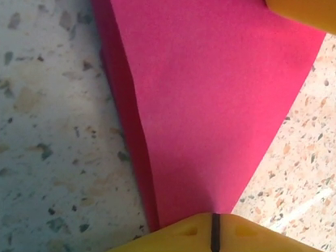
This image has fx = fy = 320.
<question>How far into the scene is the paper sheet near (x=204, y=74), counting from the camera in inches?</question>
<answer>3.2 in</answer>
<question>Report the horizontal and vertical correction that brings the gripper in line with the paper sheet near (x=204, y=74). Use inches.</question>
<answer>left: 0.1 in; up: 1.8 in</answer>
